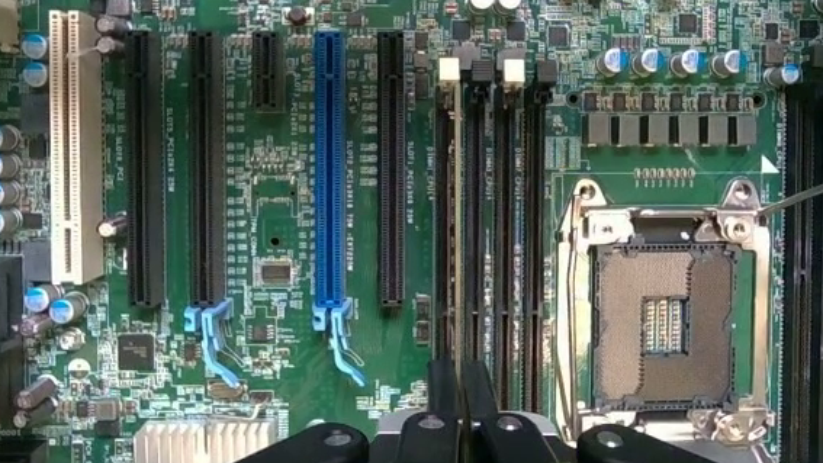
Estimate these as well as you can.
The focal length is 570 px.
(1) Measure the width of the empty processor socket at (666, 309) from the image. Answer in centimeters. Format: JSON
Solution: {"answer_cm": 4.9}
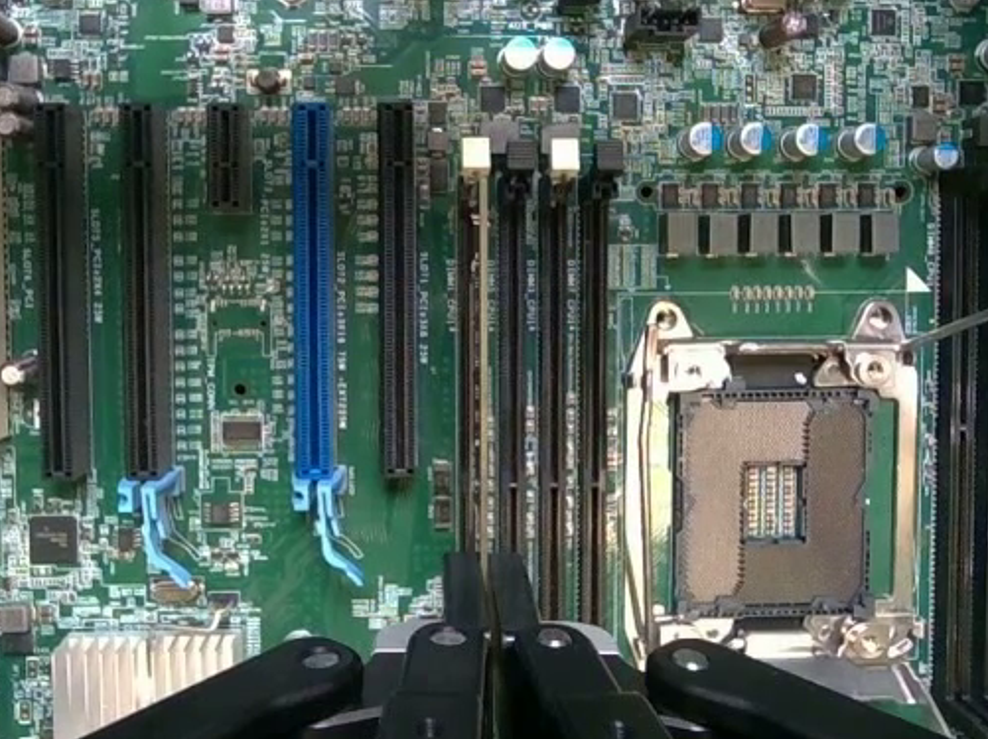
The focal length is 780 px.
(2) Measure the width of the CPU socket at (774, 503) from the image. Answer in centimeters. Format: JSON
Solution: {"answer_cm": 5.0}
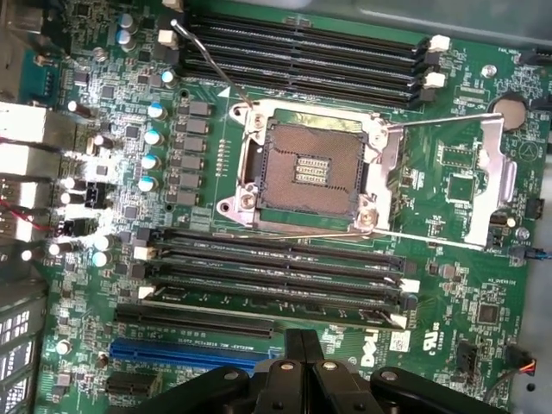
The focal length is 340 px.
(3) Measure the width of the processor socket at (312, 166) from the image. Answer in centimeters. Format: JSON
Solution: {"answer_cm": 5.8}
